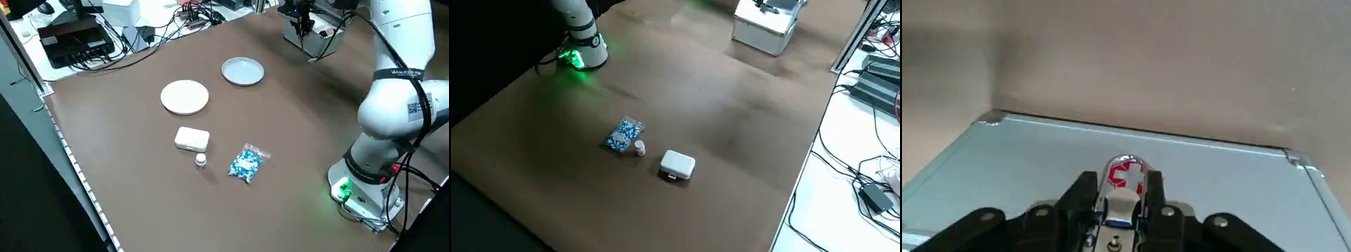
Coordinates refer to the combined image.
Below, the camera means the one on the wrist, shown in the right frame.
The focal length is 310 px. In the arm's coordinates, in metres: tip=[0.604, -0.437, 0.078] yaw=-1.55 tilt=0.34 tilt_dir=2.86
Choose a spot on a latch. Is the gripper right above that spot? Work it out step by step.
Latch: pixel (1125, 178)
Going straight down, the gripper lands at: (1120, 186)
Error right in the image: about 0.000 m
Error up in the image: about -0.008 m (as if seen from straight overhead; perspective puts the point's pixel above the landing spot)
Image right, in the arm's axes = (cos(yaw), sin(yaw)) = (cos(-1.55), sin(-1.55)) = (0.021, -1.000)
Image up, in the arm's axes = (-sin(yaw), cos(yaw)) = (1.000, 0.021)
Move = error right * image right + error up * image up = 0.000 * (0.021, -1.000) + (-0.008) * (1.000, 0.021) = (-0.008, 0.000) m
Goal = tip + move = (0.604, -0.437) + (-0.008, 0.000) = (0.596, -0.437) m
Length of the move = sqrt((-0.008)^2 + 0.000^2) = 0.008 m
Lined up (within 0.02 m)? 0.008 < 0.02, so yes
